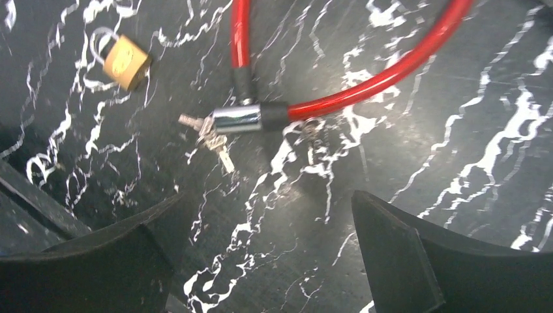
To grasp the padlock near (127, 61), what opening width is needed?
3.6 centimetres
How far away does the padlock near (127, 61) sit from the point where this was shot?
24.3 centimetres
